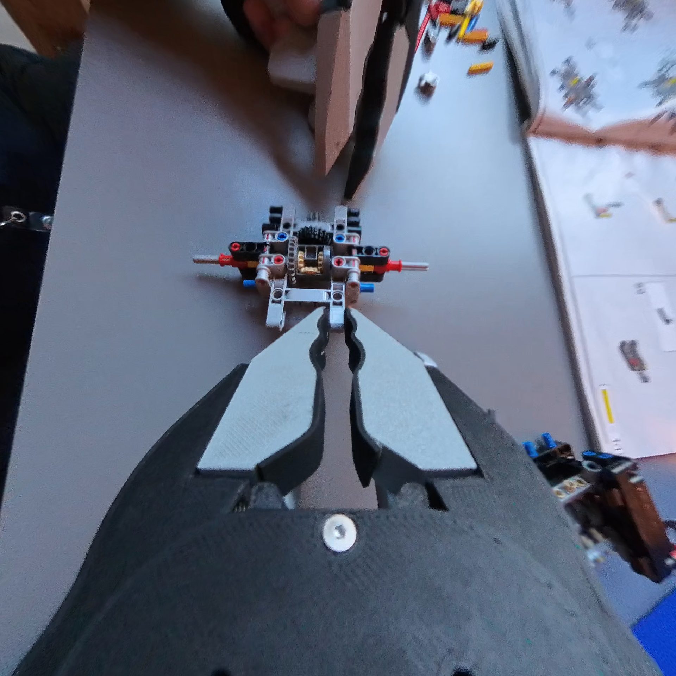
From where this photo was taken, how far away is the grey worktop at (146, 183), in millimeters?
Roughly 177 mm from the viewpoint.
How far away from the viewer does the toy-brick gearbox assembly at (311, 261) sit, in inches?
Somewhere near 6.3 in.
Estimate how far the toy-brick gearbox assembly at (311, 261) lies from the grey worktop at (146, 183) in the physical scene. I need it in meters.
Around 0.118 m.
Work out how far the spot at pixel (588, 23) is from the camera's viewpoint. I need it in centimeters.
About 26.9 cm from the camera.
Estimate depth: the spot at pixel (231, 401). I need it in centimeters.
Depth: 8.1 cm.
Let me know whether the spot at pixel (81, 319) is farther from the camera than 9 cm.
Yes
